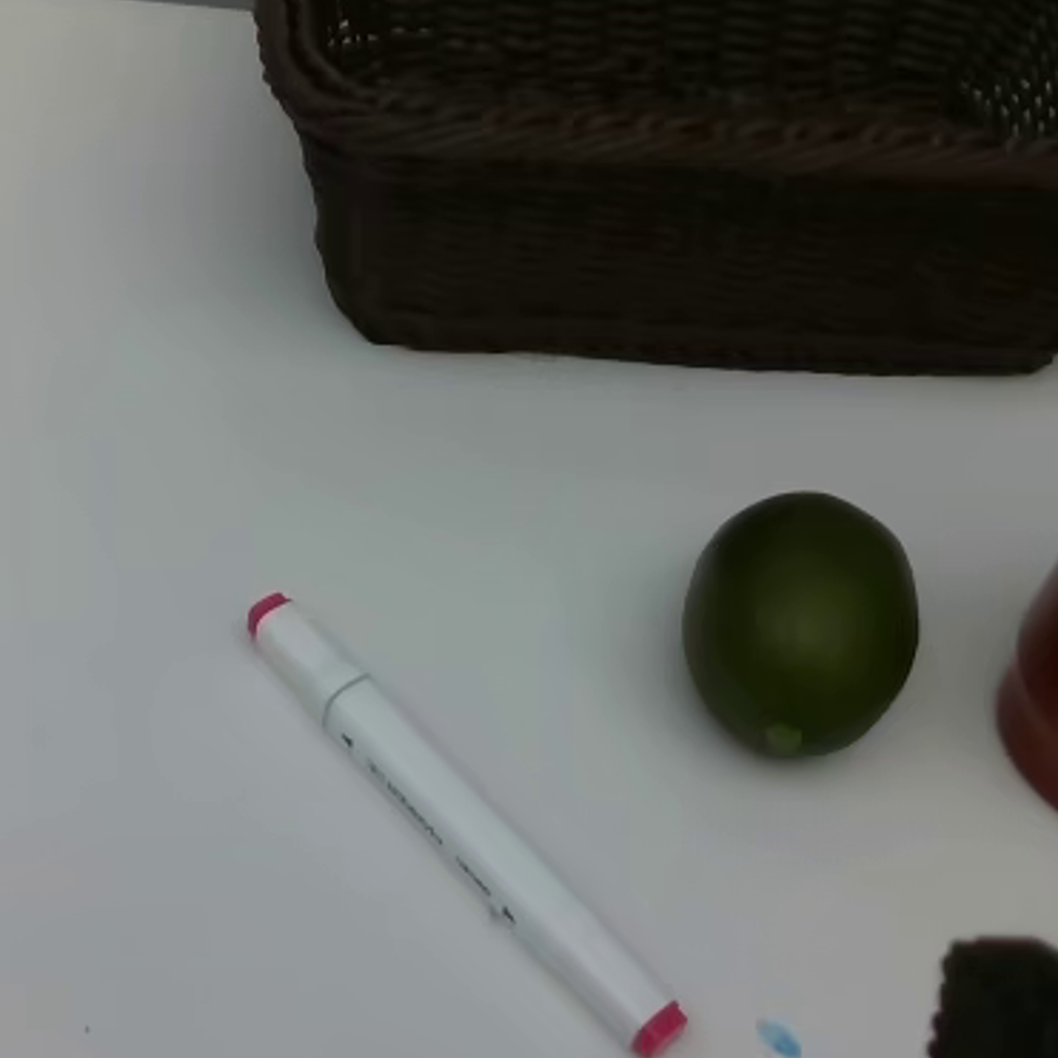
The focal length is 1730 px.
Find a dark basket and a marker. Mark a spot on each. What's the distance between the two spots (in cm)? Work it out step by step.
Dark basket: at (751, 129), depth ~ 46.5 cm
Marker: at (523, 894), depth ~ 43.1 cm
Difference across the image ~ 20.8 cm
Depth difference = 46.5 - 43.1 = 3.4 cm
Distance = sqrt(difference across the image**2 + depth difference**2) = sqrt(20.8**2 + 3.4**2) = 21.1 cm
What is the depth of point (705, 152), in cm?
46.1
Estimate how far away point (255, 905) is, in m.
0.435
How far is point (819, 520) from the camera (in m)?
0.459
